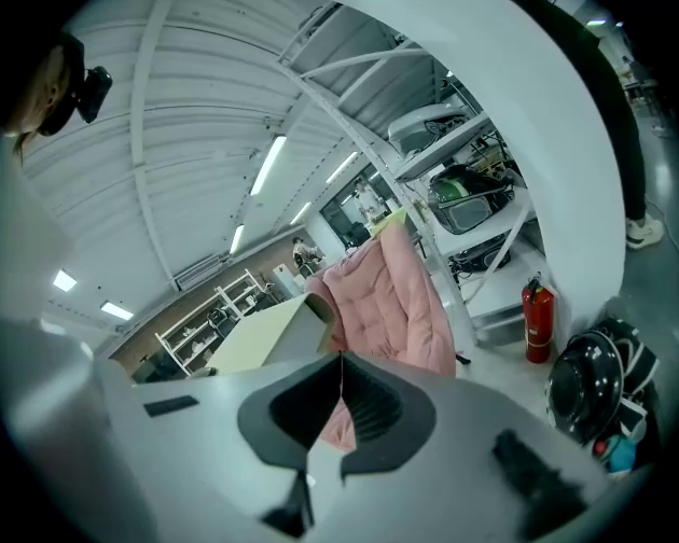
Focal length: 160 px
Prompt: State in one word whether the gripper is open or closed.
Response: Closed

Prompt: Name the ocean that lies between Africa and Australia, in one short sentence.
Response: The Indian Ocean lies between Africa and Australia.

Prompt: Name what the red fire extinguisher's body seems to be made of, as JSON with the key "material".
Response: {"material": "metal"}

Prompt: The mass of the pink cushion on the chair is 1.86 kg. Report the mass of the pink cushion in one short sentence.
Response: The pink cushion has a mass of 1.86 kg.

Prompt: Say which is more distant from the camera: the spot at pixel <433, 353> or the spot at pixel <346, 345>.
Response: The spot at pixel <346, 345>

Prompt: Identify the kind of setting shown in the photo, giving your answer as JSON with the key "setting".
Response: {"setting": "indoor workshop or lab"}

